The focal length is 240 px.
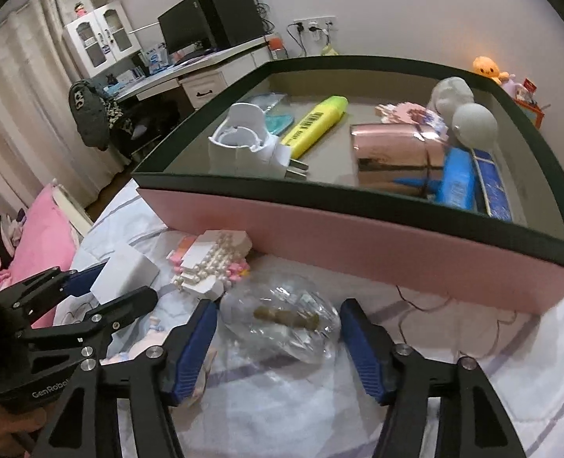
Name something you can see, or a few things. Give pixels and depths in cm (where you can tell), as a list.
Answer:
- clear glass ornament (281,321)
- pink box (360,244): 10.1 cm

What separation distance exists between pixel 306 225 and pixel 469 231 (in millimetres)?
69

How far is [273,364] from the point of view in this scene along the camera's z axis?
104mm

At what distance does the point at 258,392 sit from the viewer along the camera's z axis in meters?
0.096

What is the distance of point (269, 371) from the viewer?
10.2 cm

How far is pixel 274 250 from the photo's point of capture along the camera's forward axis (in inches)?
5.43

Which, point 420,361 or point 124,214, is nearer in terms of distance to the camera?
point 420,361

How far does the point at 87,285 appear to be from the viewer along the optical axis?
14.3cm

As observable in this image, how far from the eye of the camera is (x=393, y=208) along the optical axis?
7.9 cm

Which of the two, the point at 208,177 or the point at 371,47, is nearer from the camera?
the point at 208,177

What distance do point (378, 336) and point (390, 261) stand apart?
3.5cm

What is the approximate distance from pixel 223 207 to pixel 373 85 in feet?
0.758

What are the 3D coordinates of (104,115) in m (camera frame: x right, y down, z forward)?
(-1.205, -0.805, 1.196)

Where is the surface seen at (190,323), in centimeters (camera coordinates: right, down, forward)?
(-3.8, 3.9, 8.9)

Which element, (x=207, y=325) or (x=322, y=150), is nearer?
(x=207, y=325)

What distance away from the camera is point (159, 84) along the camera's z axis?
1.101 metres

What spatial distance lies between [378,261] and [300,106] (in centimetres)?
22.6

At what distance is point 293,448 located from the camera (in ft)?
0.243
